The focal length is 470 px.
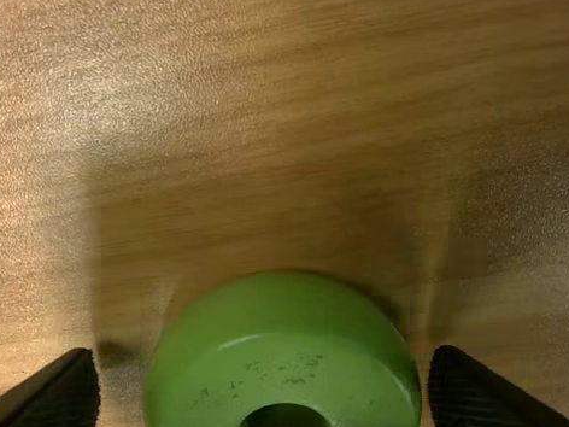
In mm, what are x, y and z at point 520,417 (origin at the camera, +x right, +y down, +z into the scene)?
(32, 28, 65)

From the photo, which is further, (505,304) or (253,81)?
(505,304)

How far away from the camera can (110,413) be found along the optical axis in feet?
0.343

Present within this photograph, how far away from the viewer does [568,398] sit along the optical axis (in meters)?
0.111

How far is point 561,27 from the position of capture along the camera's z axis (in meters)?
0.080

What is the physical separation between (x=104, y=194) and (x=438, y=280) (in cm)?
6.7

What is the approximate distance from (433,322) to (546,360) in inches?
1.13

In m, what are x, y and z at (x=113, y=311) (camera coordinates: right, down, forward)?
(-0.035, 0.020, 0.095)

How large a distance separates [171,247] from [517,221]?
6.7cm

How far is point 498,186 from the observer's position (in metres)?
0.090

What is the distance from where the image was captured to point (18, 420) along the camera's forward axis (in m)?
0.061

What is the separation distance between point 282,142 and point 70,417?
0.056 meters

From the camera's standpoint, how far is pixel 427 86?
3.23 inches

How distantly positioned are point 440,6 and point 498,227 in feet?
0.140

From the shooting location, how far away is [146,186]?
85 millimetres

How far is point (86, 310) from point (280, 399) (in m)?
0.044

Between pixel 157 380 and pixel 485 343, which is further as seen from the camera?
pixel 485 343

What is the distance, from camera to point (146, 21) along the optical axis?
0.246 feet

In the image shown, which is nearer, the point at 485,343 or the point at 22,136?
the point at 22,136

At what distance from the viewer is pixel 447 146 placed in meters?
0.086

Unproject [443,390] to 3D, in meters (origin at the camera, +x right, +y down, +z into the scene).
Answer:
(0.026, 0.029, 0.078)
